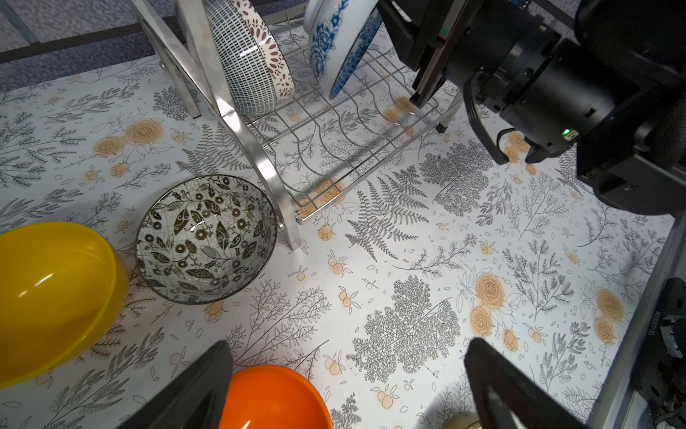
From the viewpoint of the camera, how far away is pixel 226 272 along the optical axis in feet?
0.83

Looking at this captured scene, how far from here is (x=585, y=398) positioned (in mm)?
276

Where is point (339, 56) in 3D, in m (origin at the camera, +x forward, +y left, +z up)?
(0.208, 0.006, 0.126)

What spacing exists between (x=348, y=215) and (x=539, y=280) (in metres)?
0.28

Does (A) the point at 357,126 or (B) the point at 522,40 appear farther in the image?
(A) the point at 357,126

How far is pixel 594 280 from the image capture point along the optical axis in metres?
0.35

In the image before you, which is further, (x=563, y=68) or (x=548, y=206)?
(x=548, y=206)

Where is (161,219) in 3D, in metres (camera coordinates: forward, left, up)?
(0.231, 0.178, -0.006)

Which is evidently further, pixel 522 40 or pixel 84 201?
pixel 84 201

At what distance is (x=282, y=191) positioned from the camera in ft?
0.62

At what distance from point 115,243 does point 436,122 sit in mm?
438

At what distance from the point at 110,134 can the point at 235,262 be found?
9.23 inches

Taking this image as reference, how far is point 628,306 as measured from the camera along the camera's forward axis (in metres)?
0.34

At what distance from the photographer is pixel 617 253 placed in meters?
0.38

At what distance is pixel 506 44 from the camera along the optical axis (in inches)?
6.17

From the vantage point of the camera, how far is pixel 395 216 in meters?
0.33

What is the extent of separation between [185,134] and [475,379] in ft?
1.27

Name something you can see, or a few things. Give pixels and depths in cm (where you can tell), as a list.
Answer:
- white lattice bowl [245,63]: 23.2 cm
- orange bowl [274,397]: 21.3 cm
- dark floral bowl [205,238]: 26.5 cm
- yellow bowl [52,297]
